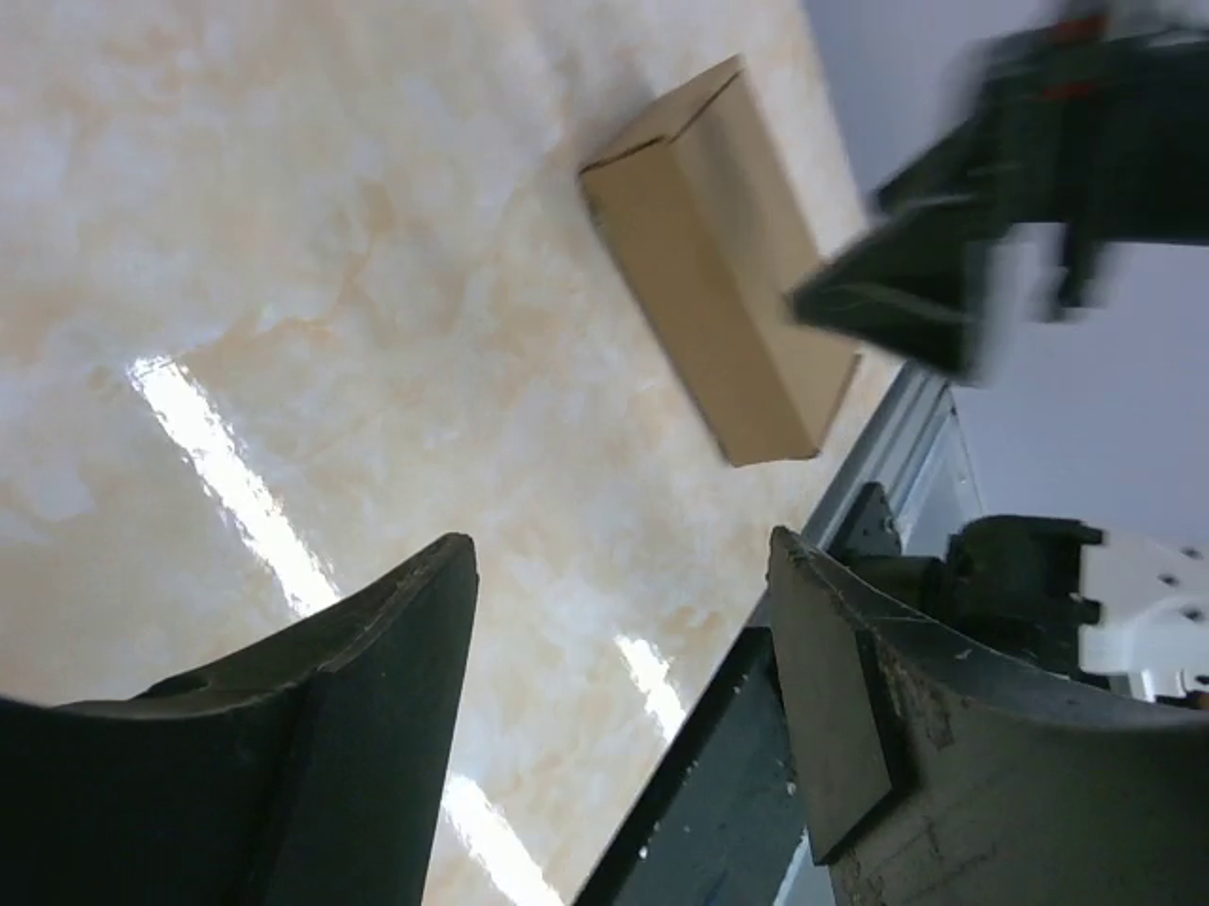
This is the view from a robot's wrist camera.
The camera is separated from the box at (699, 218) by 32.8 cm.
